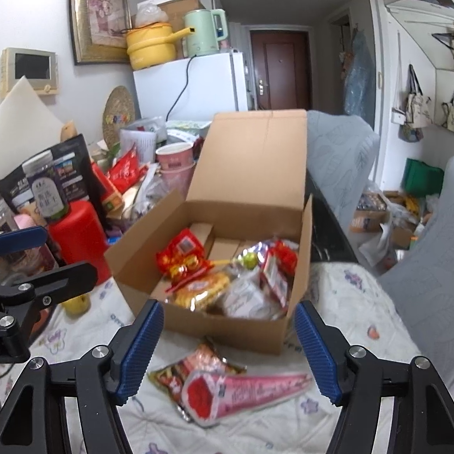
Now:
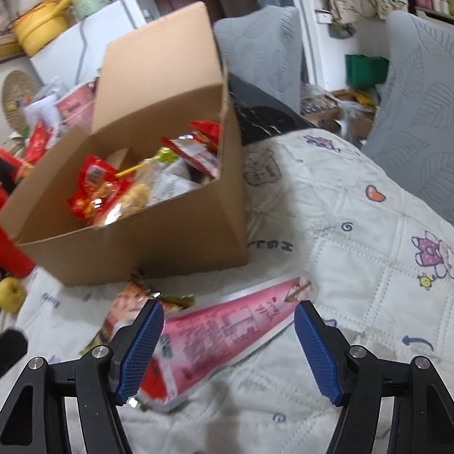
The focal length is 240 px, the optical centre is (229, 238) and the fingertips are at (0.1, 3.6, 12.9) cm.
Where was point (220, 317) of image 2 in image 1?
[258, 383]
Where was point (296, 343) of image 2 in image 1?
[292, 408]
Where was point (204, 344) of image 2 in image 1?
[244, 395]
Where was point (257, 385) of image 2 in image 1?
[263, 424]
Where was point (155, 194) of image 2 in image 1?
[235, 291]
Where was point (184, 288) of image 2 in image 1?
[240, 359]
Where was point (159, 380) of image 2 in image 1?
[208, 407]
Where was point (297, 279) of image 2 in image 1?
[305, 375]
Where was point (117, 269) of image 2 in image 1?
[192, 330]
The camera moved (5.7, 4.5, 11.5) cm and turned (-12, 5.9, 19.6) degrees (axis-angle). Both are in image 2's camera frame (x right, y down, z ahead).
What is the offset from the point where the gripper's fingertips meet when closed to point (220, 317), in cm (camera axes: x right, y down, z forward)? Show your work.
In image 1: (258, 383)
Lens distortion: too large to triangulate
Depth by eye ≈ 14.8 cm
Right of the camera = (x − centre x) × depth / focal length = (220 − 229) × 14.8 / 240 = -0.6 cm
Down from the camera = (y − centre y) × depth / focal length = (317 − 238) × 14.8 / 240 = 4.9 cm
From the fingertips = (right, down, depth) − fingertips = (-0.6, 4.9, 14.8) − (0.1, 3.6, 12.9) = (-0.7, 1.3, 1.9) cm
Would closing now pinch that exact spot? no
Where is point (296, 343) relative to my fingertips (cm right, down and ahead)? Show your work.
In image 1: (292, 408)
Lens distortion: too large to triangulate
Depth by eye ≈ 14.5 cm
Right of the camera ≈ 4.5 cm
Down from the camera ≈ 7.0 cm
From the fingertips = (right, down, depth) − fingertips = (4.5, 7.0, 14.5) − (0.1, 3.6, 12.9) = (4.4, 3.4, 1.6) cm
Would closing now pinch that exact spot? no
